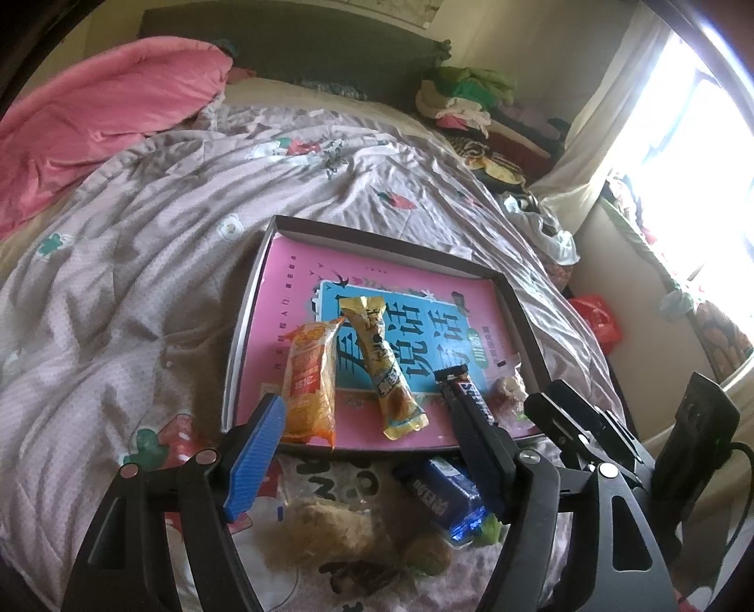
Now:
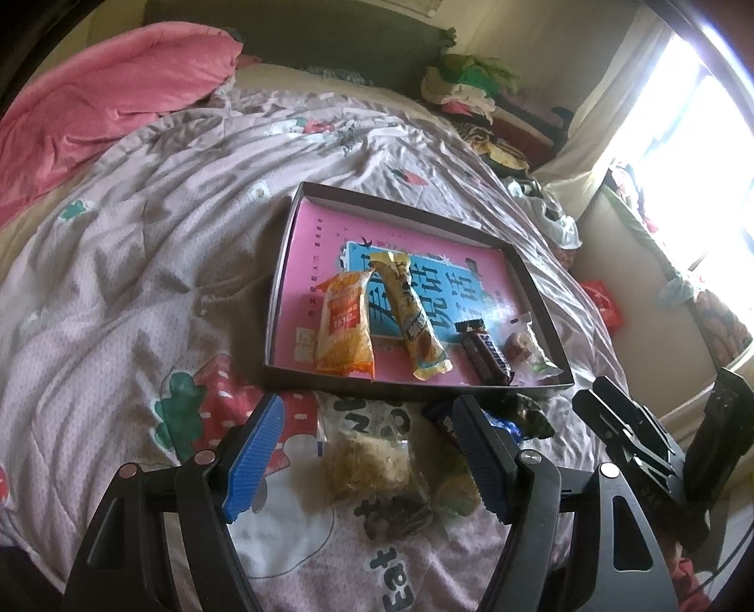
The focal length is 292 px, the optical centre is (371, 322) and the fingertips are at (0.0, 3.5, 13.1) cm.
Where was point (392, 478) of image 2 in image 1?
[353, 545]
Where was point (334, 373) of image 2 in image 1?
[293, 440]
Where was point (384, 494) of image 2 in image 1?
[346, 559]
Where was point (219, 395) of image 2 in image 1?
[179, 458]
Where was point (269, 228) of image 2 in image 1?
[237, 269]
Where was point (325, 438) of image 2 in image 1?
[286, 502]
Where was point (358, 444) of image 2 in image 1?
[317, 512]
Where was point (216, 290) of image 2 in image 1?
[181, 340]
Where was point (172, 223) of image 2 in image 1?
[141, 264]
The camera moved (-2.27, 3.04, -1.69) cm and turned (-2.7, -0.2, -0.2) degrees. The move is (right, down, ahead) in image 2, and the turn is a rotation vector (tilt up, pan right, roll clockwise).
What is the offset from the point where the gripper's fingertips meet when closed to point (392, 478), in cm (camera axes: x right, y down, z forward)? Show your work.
Same point in image 1: (353, 545)
Lens distortion: too large to triangulate
Depth ≈ 15.6 cm
Right of the camera ≈ 1.3 cm
Down from the camera ≈ 9.4 cm
Offset = (right, down, depth) - fingertips = (1.3, 9.4, 15.6) - (0.0, 3.5, 13.1) = (1.3, 5.9, 2.5) cm
If I closed now, would that point be between the fingertips? no
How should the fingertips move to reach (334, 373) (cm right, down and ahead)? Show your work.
Same point in image 1: (293, 440)
Lens distortion: too large to triangulate
Depth ≈ 17.9 cm
Right of the camera = (x - centre x) × depth / focal length = (334 - 371) × 17.9 / 292 = -2.3 cm
Down from the camera = (y - centre y) × depth / focal length = (373 - 322) × 17.9 / 292 = 3.1 cm
Offset = (right, down, depth) - fingertips = (-2.3, 3.1, 17.9) - (0.0, 3.5, 13.1) = (-2.3, -0.4, 4.8) cm
If I closed now, would that point be between the fingertips? no
